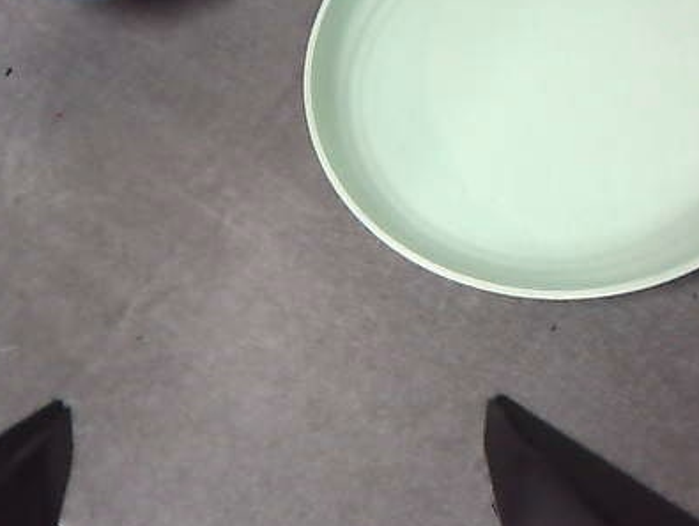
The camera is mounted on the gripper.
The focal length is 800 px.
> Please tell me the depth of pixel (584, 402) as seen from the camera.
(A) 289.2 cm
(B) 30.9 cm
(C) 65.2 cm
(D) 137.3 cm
B
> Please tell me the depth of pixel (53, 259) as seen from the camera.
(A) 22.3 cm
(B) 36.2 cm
B
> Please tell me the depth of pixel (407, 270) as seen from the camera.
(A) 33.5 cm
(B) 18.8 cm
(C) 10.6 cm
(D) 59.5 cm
A
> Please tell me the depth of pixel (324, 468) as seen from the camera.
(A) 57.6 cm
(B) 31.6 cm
B
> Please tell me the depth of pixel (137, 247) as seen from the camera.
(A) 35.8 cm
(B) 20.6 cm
A
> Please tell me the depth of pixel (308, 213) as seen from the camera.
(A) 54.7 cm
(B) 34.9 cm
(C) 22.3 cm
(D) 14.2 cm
B
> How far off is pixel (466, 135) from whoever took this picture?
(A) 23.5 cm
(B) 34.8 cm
B
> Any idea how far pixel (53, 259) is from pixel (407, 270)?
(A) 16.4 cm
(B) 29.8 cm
A
